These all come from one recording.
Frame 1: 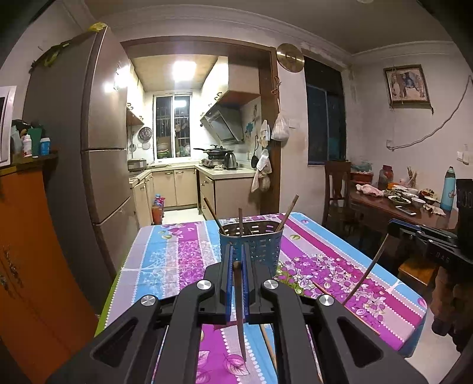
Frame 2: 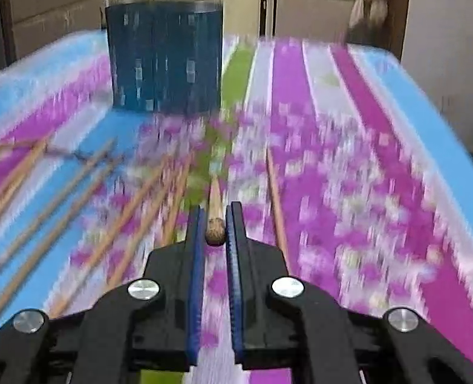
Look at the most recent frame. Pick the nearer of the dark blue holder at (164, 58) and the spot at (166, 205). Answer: It's the spot at (166, 205).
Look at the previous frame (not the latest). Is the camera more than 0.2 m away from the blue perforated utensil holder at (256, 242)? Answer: yes
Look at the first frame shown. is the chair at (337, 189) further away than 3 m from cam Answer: no
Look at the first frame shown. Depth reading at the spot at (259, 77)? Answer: 1.62 m from the camera.
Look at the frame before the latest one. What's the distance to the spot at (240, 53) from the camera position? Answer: 1.38 m, roughly.
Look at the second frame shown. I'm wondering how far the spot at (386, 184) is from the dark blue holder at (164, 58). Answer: roughly 0.28 m
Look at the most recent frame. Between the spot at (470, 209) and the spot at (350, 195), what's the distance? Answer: Roughly 0.13 m.
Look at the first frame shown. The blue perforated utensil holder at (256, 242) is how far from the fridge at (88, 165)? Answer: Just about 0.77 m.
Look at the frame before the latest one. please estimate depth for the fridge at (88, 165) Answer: It's 0.60 m away.
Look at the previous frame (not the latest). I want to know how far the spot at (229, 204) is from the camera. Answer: 1.90 m, roughly.
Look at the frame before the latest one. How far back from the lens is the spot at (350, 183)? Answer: Close to 1.91 m.
